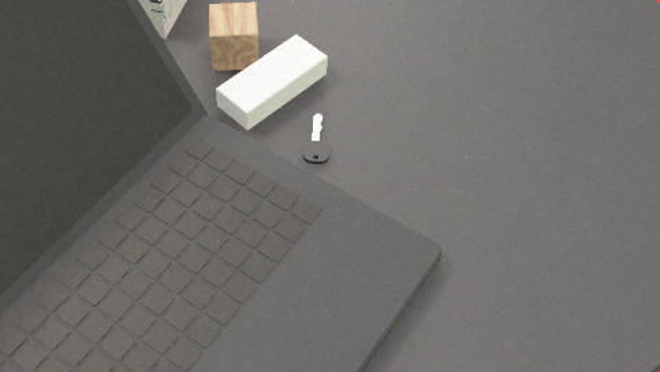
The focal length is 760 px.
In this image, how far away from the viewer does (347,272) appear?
499mm

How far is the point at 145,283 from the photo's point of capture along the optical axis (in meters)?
0.48

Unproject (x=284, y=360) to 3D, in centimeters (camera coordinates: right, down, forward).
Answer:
(-2.8, 10.7, 45.9)

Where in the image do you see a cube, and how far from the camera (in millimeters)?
(232,36), 590 millimeters

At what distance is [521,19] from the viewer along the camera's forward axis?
2.215ft

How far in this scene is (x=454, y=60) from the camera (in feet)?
2.10

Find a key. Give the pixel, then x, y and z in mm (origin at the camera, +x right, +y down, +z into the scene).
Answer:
[316, 145], at (-11, -30, 573)

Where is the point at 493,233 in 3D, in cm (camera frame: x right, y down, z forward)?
(11.3, 3.3, 54.1)

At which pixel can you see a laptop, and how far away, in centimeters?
[36, 252], 47.7 centimeters

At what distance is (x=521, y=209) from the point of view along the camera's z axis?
1.819 ft

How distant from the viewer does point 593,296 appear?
20.32 inches

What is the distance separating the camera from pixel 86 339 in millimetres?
457

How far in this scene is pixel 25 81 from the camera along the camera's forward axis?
18.40 inches

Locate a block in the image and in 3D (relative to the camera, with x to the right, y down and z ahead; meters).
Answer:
(271, 81), at (-0.046, -0.080, 0.585)
